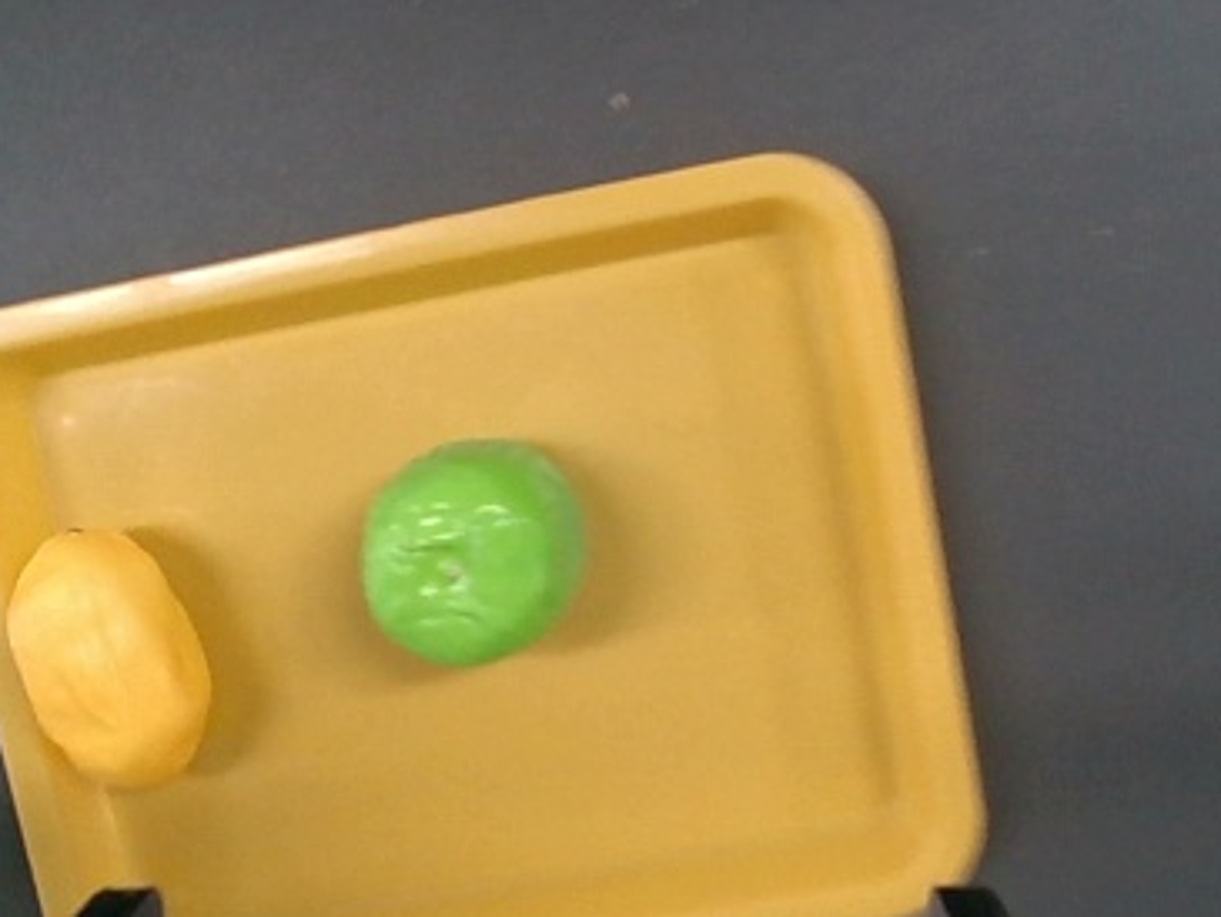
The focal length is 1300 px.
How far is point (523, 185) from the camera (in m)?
0.44
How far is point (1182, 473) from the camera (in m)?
0.45
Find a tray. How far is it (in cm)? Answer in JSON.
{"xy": [727, 758], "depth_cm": 45.9}
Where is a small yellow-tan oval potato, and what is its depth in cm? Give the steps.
Location: (98, 624)
Endpoints: (64, 535), (157, 782)
Size in the image = √((157 - 64)² + (782 - 535)²) = 264 px
Real size ≈ 8.7 cm
Depth = focal length × real size / size in the image = 1300 × 8.7 / 264 = 42.8 cm
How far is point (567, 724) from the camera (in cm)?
46.0
